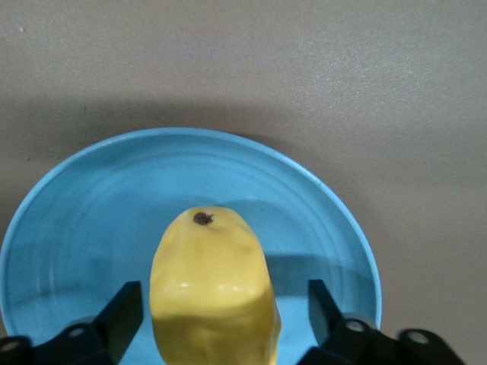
If you compare the potato seen at (214, 282) and the plate seen at (84, 205), the one nearest the gripper jaws is the potato.
